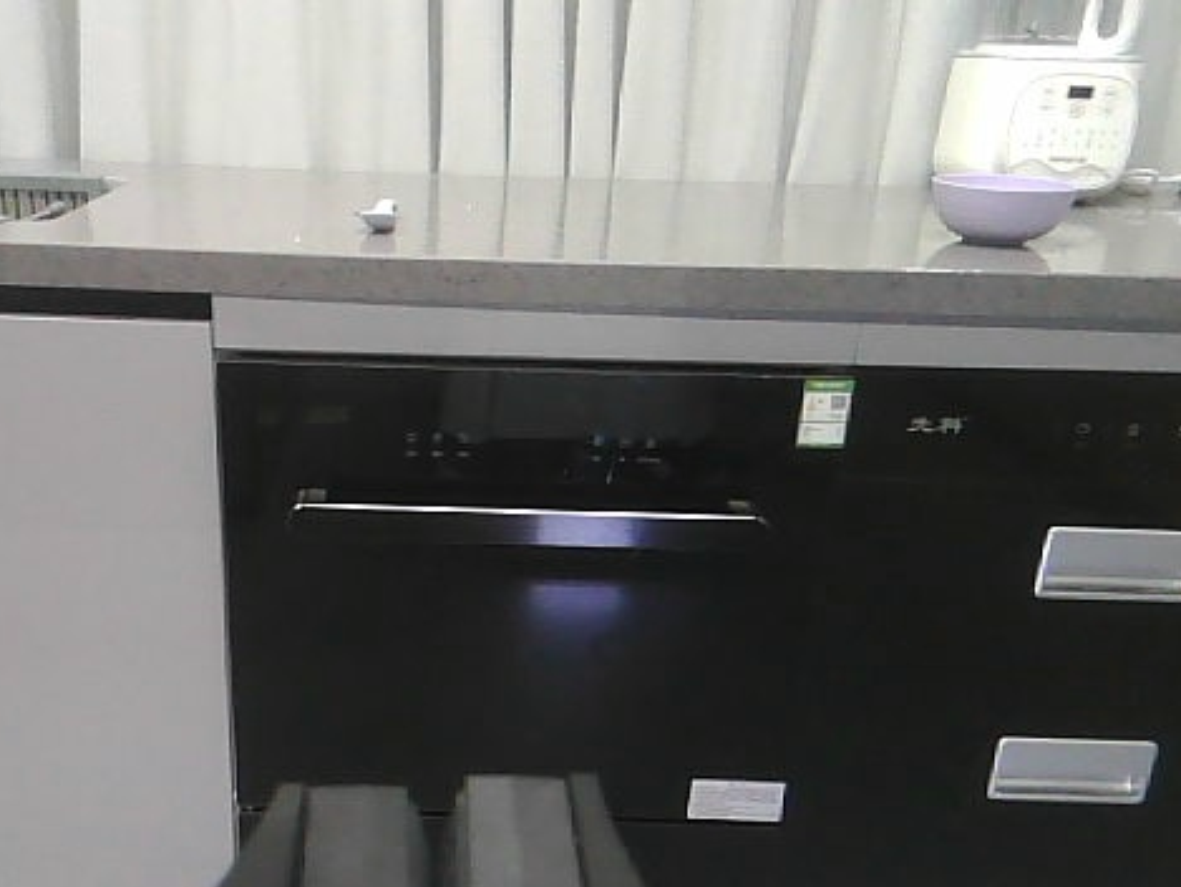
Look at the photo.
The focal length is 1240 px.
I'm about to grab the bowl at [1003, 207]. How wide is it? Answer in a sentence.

The width of the bowl at [1003, 207] is 67mm.

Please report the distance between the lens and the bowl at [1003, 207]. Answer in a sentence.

From the lens, the bowl at [1003, 207] is about 1169mm away.

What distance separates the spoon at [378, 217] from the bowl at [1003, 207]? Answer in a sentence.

The spoon at [378, 217] and the bowl at [1003, 207] sit about 586mm from each other.

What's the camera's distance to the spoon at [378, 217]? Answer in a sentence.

The estimated depth of the spoon at [378, 217] from the camera is 1205mm.

